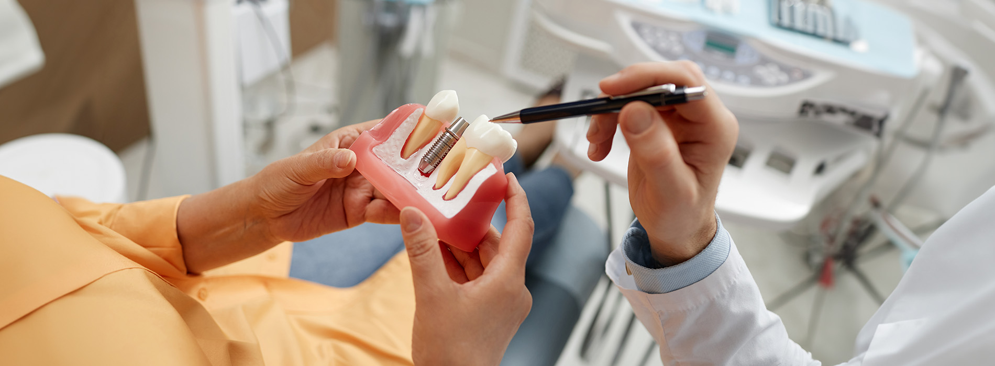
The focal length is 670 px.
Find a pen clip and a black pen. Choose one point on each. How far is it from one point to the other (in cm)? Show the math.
Pen clip: at (651, 91), depth ≈ 39.8 cm
Black pen: at (604, 103), depth ≈ 41.9 cm
Gap in the image plane ≈ 2.5 cm
Depth gap = 41.9 - 39.8 = 2.1 cm
Distance = √(gap in the image plane² + depth gap²) = √(2.5² + 2.1²) = 3.3 cm
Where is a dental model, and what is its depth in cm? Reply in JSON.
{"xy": [421, 185], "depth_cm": 50.1}
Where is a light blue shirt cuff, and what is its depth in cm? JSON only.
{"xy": [675, 273], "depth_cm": 48.5}
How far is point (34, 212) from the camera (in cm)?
47.8
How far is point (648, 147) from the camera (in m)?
0.384
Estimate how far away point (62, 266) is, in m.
0.462
